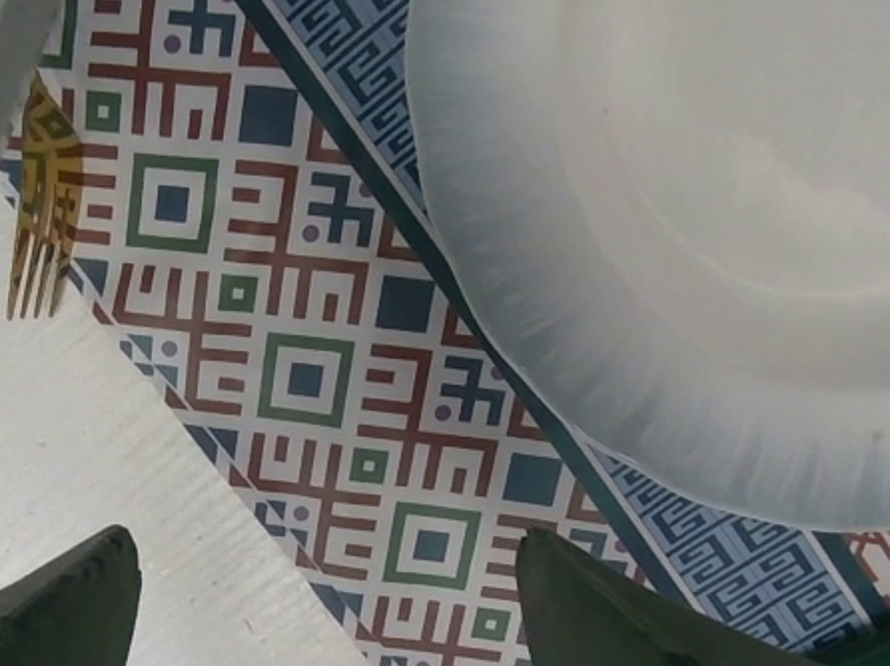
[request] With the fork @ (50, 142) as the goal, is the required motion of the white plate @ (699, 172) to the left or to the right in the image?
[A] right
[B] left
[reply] B
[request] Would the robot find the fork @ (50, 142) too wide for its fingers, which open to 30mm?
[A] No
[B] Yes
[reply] A
